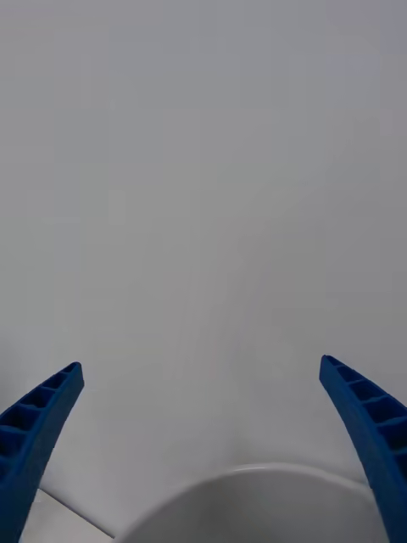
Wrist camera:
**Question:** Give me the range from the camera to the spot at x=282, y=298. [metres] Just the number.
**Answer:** 0.189

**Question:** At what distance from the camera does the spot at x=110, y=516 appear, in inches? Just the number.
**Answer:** 15.9

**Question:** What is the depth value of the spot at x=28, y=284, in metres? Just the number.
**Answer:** 0.348

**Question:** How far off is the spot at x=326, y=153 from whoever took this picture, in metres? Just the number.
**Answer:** 0.159

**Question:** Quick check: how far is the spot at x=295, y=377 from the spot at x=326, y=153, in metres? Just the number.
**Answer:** 0.126

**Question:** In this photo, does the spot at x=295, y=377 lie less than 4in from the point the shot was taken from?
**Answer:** no

